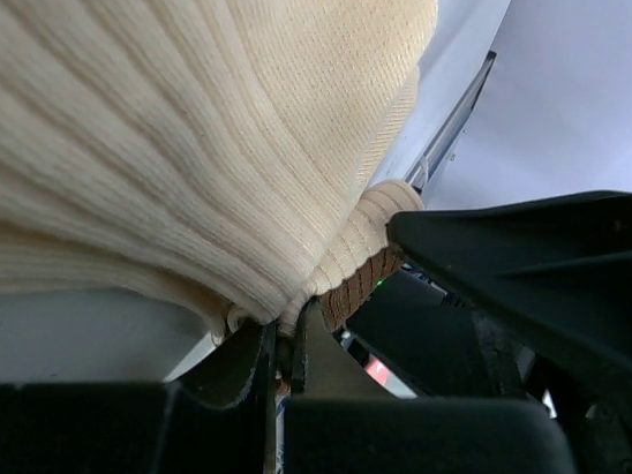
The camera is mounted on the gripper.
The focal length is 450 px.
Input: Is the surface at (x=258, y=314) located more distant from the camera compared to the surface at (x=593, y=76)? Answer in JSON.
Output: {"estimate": false}
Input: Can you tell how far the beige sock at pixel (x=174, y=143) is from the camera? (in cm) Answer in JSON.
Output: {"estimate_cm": 7.3}
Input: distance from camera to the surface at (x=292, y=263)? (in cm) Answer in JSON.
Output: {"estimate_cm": 11.8}
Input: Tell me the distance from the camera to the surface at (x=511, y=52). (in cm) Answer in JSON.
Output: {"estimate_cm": 47.1}
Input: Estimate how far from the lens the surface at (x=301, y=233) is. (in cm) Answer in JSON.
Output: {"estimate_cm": 11.8}
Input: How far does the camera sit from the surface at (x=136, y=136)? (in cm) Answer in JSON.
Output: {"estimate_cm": 6.7}
